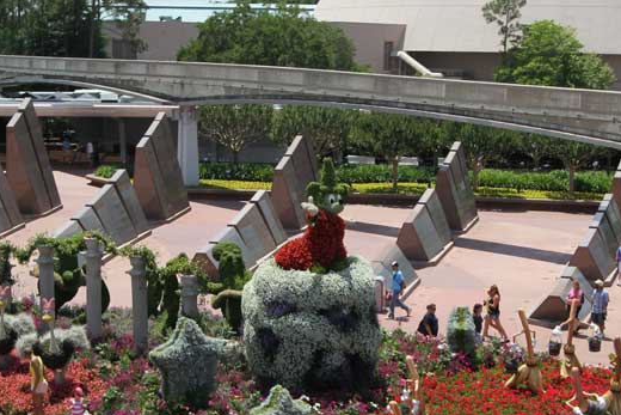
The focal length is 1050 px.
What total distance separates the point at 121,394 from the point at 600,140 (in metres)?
18.2

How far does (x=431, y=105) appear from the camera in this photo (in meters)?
35.1

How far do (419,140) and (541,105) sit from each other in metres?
11.1

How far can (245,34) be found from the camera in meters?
59.4

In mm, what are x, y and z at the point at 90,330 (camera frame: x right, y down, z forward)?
(-4013, 2245, 19198)

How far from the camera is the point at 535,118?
31.8 m

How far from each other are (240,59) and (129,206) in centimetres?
2771

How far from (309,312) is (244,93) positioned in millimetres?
25689

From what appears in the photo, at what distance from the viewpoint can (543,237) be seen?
34.0 metres

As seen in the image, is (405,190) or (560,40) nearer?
(405,190)

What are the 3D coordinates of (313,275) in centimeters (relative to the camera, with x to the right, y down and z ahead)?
(5, 106, 1630)

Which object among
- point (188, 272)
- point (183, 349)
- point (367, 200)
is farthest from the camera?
point (367, 200)

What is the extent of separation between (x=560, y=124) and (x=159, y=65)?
19.9 metres

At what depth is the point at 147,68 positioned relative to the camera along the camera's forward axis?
4578 centimetres

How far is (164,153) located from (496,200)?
13223 millimetres

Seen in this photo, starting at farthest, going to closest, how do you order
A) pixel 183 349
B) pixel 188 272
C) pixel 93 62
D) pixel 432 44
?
pixel 432 44 > pixel 93 62 > pixel 188 272 > pixel 183 349

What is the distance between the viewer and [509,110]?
3288cm

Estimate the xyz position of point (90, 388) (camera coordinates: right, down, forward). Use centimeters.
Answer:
(-351, 288, 1676)

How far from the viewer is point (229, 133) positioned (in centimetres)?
4678

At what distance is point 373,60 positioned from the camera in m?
74.4

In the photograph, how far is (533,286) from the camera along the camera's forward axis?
26738 mm

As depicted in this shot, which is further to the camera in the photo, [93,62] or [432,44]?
[432,44]
